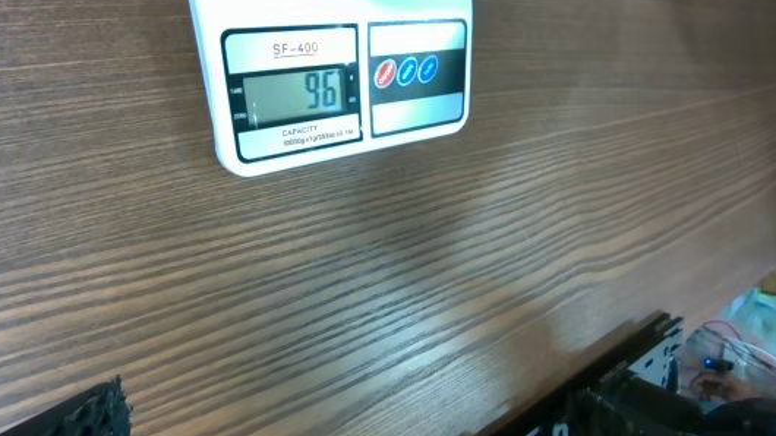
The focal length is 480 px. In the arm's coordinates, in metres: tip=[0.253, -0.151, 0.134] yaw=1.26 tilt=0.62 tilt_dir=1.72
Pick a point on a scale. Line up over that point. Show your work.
Scale: pixel (328, 88)
Spot straight below the gripper: (184, 262)
Error right in the picture ~ 0.066 m
Error up in the picture ~ 0.080 m
Picture right, in the arm's axes = (cos(yaw), sin(yaw)) = (cos(1.26), sin(1.26)) = (0.306, 0.952)
Picture up, in the arm's axes = (-sin(yaw), cos(yaw)) = (-0.952, 0.306)
Move = error right * picture right + error up * picture up = 0.066 * (0.306, 0.952) + 0.080 * (-0.952, 0.306) = (-0.056, 0.087) m
Goal = tip + move = (0.253, -0.151) + (-0.056, 0.087) = (0.197, -0.064) m
Length of the move = sqrt((-0.056)**2 + 0.087**2) = 0.103 m
Lined up before the move (within 0.02 m)? 0.103 >= 0.02, so no
